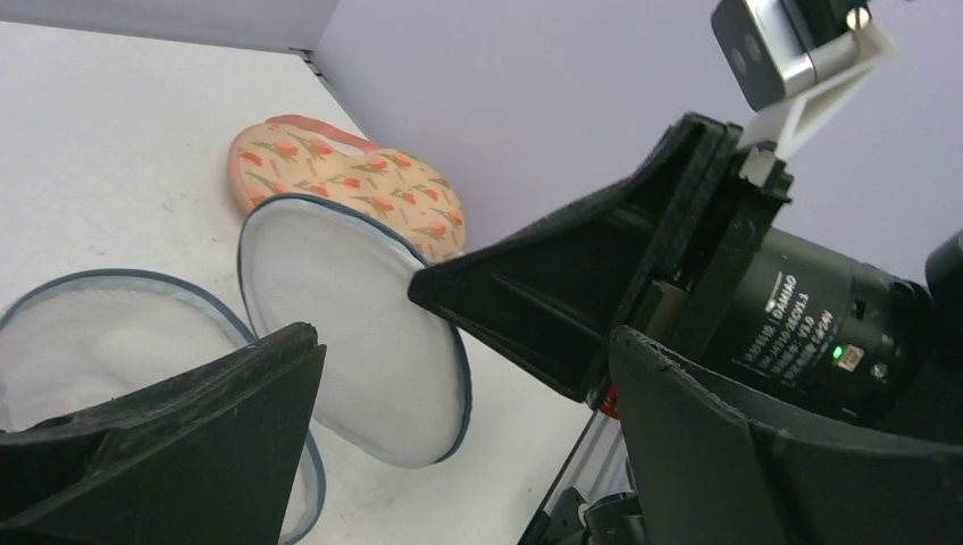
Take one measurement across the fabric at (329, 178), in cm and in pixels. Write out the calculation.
Actual size ≈ 29.9 cm
Opposite edges: (231, 152), (461, 214)
Size in pixels = √((461 - 231)² + (214 - 152)²) = 238 px
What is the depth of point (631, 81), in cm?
59.4
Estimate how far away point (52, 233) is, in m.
0.38
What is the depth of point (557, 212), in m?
0.17
